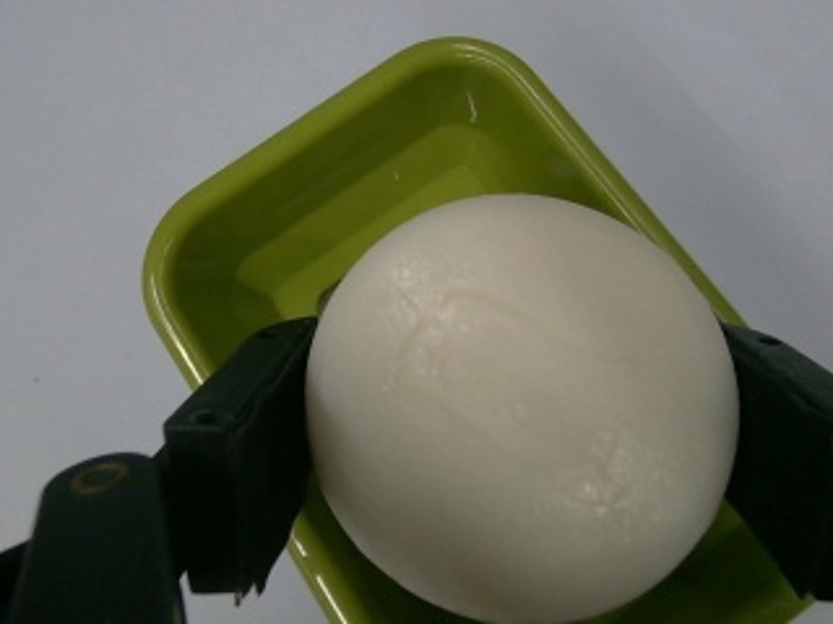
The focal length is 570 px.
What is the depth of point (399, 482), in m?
0.068
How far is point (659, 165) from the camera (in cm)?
14.8
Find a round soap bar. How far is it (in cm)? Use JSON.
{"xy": [524, 383], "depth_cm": 6.8}
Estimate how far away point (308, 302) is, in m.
0.139
